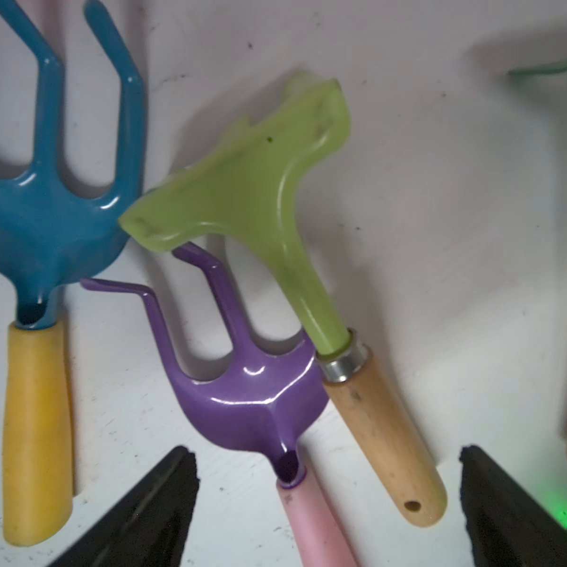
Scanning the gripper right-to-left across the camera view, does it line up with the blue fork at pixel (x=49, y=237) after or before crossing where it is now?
after

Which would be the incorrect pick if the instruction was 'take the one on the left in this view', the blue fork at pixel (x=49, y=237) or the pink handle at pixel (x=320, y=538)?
the pink handle

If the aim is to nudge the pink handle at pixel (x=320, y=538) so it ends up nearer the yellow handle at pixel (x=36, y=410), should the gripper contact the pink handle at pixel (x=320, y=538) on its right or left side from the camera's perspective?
right

